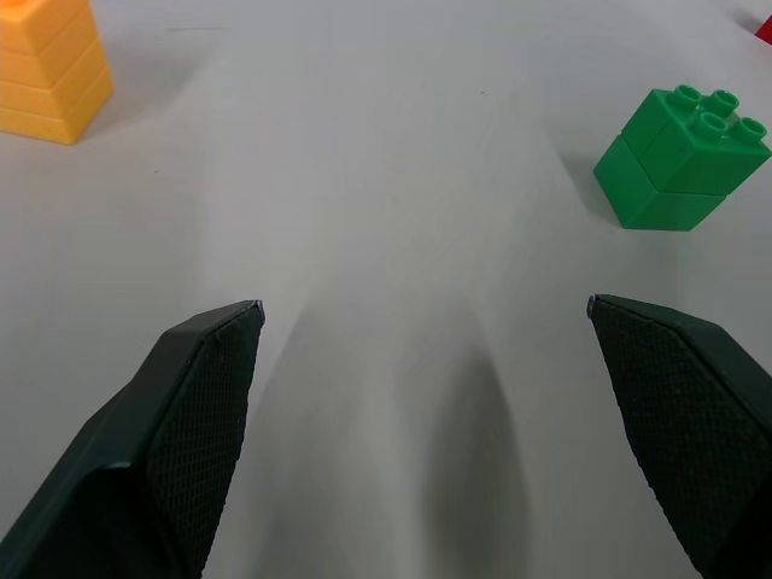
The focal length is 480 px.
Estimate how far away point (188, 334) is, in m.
0.074
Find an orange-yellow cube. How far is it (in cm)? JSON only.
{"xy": [47, 66], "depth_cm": 12.5}
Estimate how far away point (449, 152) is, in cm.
17.7
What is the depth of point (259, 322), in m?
0.100
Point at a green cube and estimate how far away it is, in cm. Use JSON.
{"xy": [678, 159], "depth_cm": 15.0}
